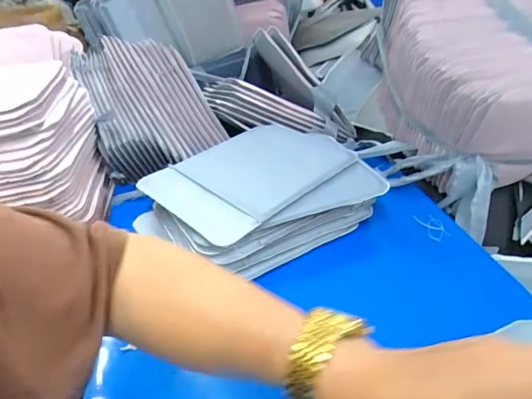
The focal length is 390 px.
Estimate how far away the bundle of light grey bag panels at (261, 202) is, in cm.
65.1
